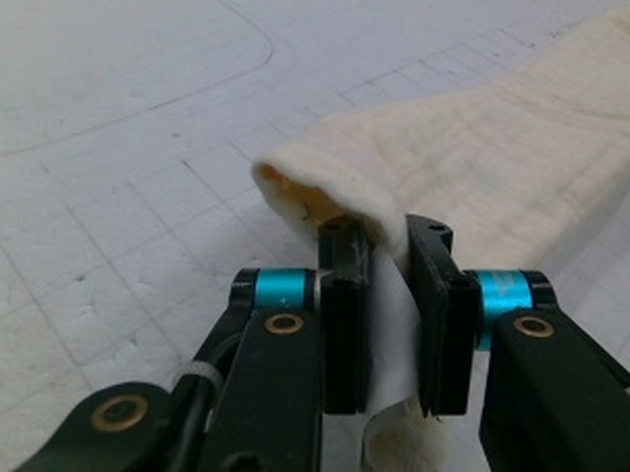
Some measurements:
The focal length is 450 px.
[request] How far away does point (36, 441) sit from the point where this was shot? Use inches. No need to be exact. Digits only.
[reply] 4
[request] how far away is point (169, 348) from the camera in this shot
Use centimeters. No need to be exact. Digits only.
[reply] 12
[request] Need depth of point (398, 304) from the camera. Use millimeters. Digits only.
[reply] 86
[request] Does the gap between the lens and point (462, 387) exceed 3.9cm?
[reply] Yes
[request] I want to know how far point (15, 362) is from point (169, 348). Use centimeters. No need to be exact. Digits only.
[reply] 4
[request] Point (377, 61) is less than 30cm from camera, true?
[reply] Yes
